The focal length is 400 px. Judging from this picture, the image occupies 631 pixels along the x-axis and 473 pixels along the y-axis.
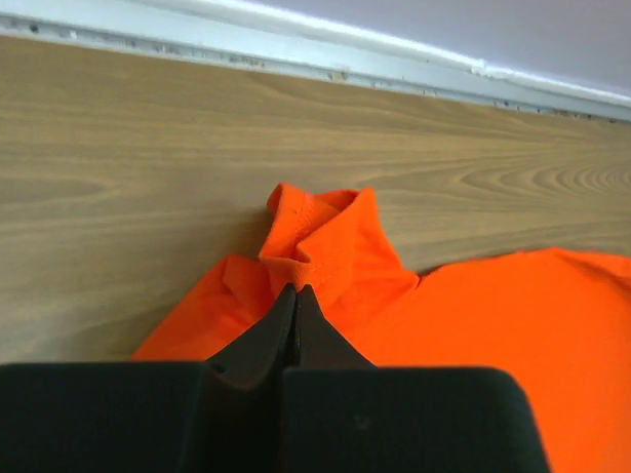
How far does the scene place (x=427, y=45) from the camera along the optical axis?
1.079ft

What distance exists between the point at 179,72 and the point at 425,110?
181 mm

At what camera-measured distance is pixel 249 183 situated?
0.756ft

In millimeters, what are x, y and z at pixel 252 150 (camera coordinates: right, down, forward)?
(-36, -50, 235)

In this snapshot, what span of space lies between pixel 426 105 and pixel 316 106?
0.325 feet

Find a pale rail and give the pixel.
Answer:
(291,38)

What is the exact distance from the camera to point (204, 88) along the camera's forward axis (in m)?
0.23

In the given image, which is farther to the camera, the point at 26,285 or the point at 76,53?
the point at 76,53

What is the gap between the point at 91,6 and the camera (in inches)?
8.41

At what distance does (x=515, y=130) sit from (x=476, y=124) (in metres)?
0.05

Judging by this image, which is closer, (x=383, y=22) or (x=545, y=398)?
(x=383, y=22)

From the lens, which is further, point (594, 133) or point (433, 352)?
point (594, 133)

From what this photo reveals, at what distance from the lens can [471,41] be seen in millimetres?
334

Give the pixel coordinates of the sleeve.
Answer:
(317, 233)

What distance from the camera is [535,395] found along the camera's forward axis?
0.31 meters

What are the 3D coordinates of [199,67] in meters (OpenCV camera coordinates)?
(-0.065, -0.095, 0.226)

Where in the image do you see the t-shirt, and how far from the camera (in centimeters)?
[497, 320], 31.0 centimeters

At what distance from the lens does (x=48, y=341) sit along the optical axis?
17.4cm

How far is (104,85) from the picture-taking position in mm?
201

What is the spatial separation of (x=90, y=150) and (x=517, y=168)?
32.7 cm
